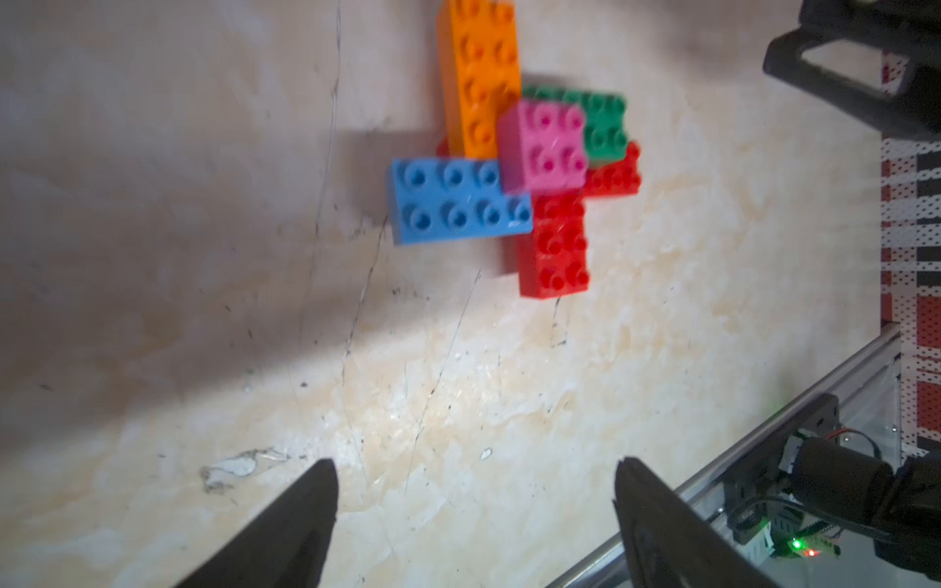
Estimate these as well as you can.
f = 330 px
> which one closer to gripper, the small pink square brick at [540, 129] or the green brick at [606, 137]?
small pink square brick
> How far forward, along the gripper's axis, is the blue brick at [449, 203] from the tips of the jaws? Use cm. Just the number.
7.8
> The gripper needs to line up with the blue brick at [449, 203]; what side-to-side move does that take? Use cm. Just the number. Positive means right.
-1.0
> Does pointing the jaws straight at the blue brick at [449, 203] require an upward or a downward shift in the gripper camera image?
up
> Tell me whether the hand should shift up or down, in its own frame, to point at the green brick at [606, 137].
up
